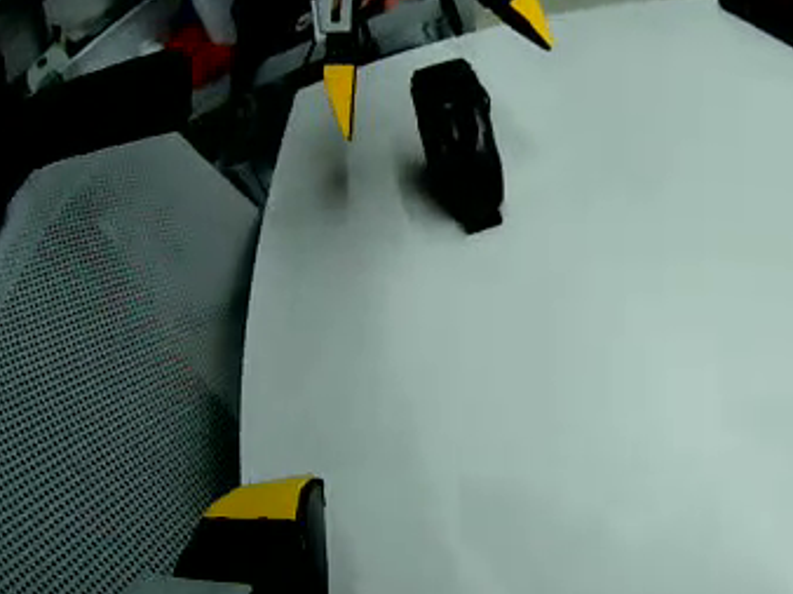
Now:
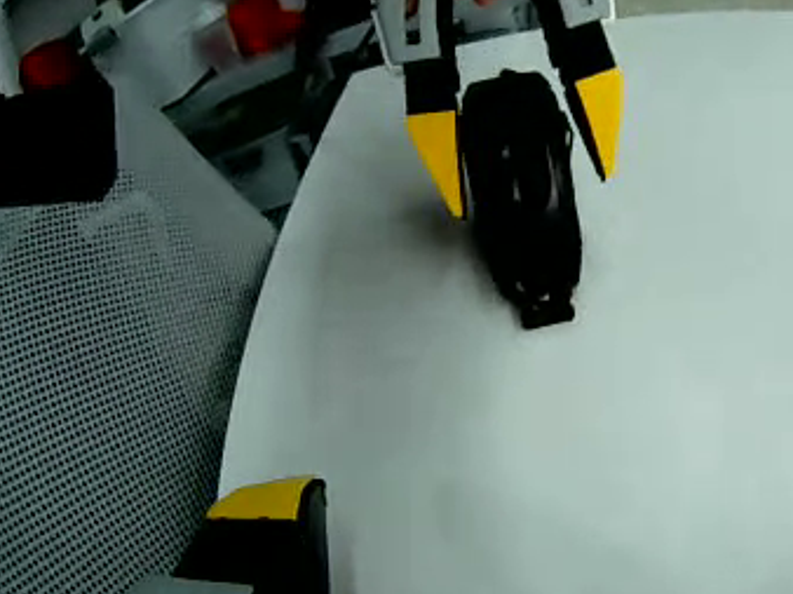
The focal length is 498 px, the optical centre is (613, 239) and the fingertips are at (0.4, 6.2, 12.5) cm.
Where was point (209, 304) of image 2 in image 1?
[205, 303]
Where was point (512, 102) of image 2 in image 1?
[449, 75]
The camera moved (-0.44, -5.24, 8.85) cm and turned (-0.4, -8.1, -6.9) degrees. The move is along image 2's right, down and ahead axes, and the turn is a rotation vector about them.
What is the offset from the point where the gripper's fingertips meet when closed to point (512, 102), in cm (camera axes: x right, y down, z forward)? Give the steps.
Same point in image 1: (449, 75)
Lens distortion: too large to triangulate
Estimated depth ≈ 21.0 cm
Right of the camera ≈ -4.4 cm
Down from the camera ≈ -6.0 cm
From the fingertips = (right, down, depth) - fingertips = (-4.4, -6.0, 21.0) - (0.4, 6.2, 12.5) = (-4.8, -12.2, 8.5) cm
If I closed now, would that point be between the fingertips? no
